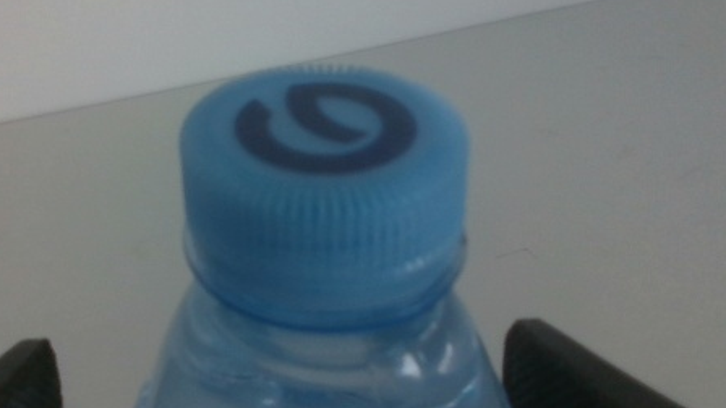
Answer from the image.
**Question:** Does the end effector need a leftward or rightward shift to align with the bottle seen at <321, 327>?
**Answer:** My answer: right.

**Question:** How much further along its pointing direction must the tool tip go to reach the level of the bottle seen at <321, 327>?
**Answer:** I'd say 14.5 cm.

